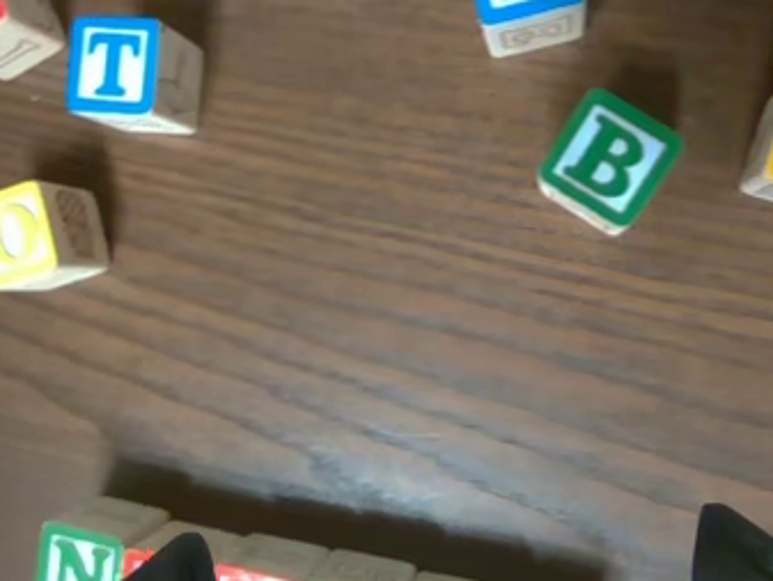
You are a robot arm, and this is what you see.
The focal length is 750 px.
Claim one: the yellow-faced cube at (35, 228) sits left of the green block at (615, 152). Claim two: the yellow-faced cube at (35, 228) sits right of the green block at (615, 152). Which claim is false, the second claim or the first claim?
A: the first claim
B: the second claim
Answer: B
If the frame were rotated by two half-turns, where would the green block at (615, 152) sit relative to the yellow-faced cube at (35, 228), right or left?
A: left
B: right
Answer: B
